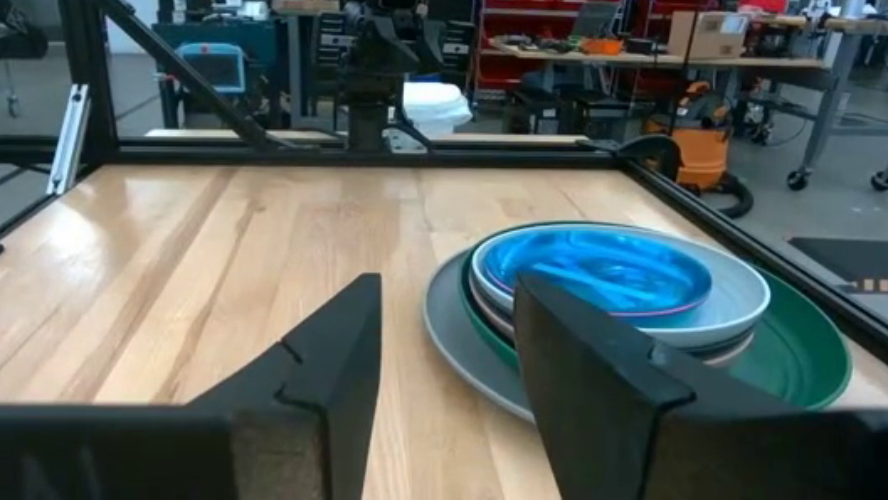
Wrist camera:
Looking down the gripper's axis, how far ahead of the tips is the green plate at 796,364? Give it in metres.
0.202 metres

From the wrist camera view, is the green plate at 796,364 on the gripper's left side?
No

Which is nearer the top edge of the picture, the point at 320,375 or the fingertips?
The fingertips

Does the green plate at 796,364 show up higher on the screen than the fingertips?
No

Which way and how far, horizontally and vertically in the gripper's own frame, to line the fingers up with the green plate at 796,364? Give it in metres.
0.255 metres to the right; 0.170 metres down

